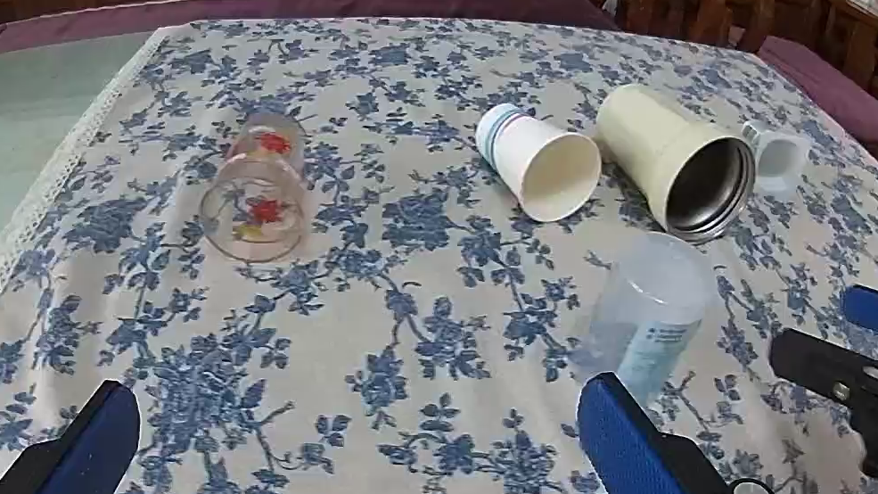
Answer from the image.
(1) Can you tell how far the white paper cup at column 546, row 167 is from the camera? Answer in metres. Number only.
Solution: 0.364
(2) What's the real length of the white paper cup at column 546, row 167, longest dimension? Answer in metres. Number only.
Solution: 0.098
